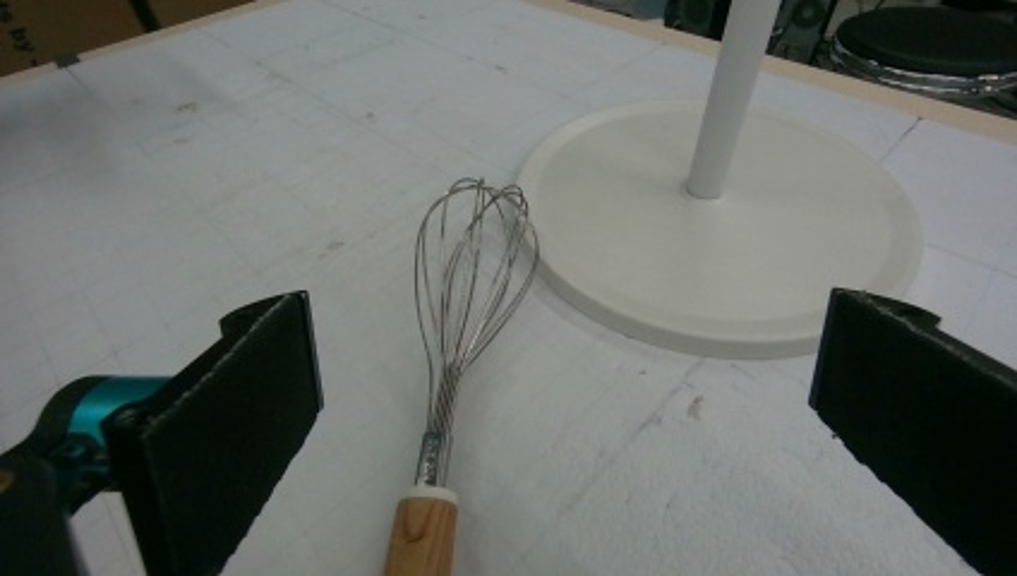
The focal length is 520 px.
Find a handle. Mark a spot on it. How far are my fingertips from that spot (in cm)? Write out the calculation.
Where the fingertips would meet: pixel (549, 318), depth ≈ 11.2 cm
Handle: pixel (420, 541), depth ≈ 15.5 cm
Forward = object depth - fingertip depth = 15.5 - 11.2 = 4.3 cm
Right of the fingertips ≈ -3.5 cm
Down from the fingertips ≈ 6.9 cm
Distance = √(forward² + right² + down²) = √(4.3² + (-3.5)² + 6.9²) = 8.9 cm
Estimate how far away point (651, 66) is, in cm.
41.9
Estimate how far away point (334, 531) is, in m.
0.18
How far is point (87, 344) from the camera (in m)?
0.25
